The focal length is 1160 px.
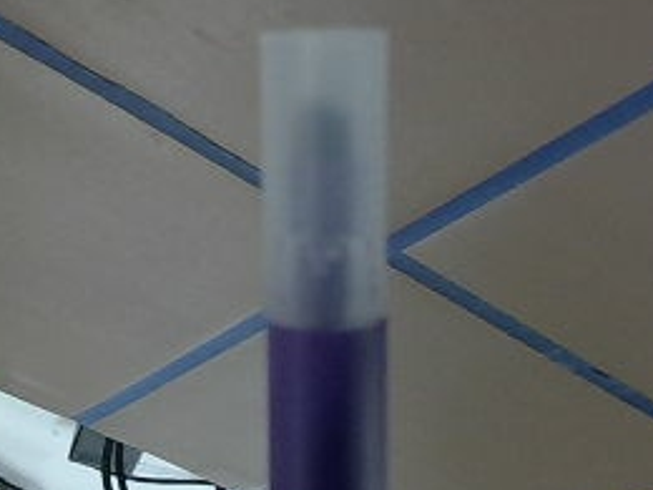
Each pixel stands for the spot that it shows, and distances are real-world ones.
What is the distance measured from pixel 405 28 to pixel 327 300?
22.3 centimetres

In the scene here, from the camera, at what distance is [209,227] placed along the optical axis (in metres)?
0.446

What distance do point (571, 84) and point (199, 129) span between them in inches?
4.88

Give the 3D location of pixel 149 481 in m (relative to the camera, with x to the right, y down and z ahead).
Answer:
(-0.127, 0.170, 0.823)

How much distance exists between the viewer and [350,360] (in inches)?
5.62

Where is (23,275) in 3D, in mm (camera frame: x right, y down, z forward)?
(-129, 13, 488)

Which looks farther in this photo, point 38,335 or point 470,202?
point 38,335

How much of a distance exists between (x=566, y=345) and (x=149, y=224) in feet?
0.586

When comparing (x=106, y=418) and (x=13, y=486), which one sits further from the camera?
(x=13, y=486)

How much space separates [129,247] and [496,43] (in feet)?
0.593

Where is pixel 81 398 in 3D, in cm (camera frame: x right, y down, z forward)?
(-12.4, 7.8, 57.9)

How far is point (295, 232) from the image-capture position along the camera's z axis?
0.461 ft

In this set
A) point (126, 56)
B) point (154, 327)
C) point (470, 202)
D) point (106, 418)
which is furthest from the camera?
point (106, 418)

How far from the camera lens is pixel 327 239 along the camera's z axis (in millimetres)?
141

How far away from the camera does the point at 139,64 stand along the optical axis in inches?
14.78

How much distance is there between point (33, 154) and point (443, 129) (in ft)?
0.489

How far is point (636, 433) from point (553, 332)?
0.096m

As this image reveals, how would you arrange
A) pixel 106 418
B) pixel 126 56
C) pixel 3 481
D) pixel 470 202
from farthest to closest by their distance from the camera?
pixel 3 481 > pixel 106 418 > pixel 470 202 > pixel 126 56

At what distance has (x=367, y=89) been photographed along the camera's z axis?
144 mm

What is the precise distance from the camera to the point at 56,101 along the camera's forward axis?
39.5cm

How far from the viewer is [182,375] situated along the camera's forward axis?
547 mm

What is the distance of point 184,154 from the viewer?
411 millimetres

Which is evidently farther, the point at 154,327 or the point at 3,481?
the point at 3,481
